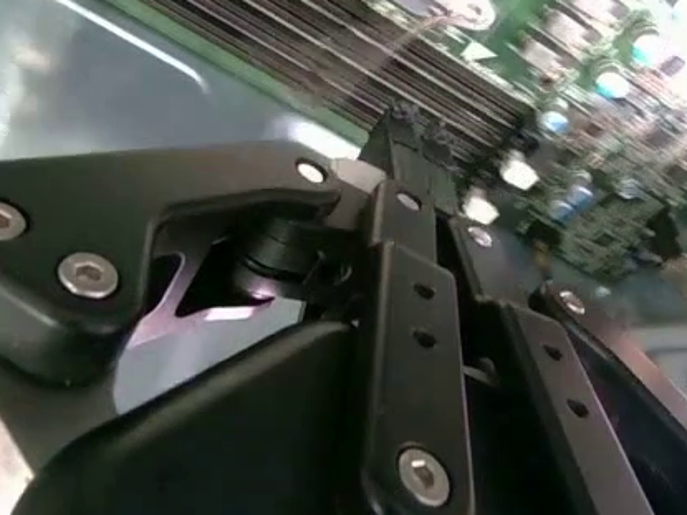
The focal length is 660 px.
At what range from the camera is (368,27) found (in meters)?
0.19

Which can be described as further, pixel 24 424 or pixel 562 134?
pixel 562 134

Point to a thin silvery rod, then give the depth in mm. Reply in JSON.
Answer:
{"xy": [404, 37], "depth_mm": 195}

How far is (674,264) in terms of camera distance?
0.21 meters

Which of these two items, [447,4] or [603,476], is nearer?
[603,476]

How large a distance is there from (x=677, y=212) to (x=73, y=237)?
0.21 m

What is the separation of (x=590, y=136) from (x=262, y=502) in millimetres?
184

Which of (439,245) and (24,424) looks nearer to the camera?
(24,424)

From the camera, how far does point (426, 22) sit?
19.1 cm

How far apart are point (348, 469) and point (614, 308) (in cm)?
21.2

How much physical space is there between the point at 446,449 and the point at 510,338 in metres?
0.03

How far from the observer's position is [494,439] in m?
0.08

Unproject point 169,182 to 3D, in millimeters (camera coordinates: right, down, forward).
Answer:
(-24, -10, 91)

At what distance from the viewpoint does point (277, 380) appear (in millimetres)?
76

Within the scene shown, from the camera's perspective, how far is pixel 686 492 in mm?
91

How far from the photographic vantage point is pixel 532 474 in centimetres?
7.8

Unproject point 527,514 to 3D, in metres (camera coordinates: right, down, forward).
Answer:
(0.020, 0.028, 0.075)

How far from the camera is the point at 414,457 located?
66 mm
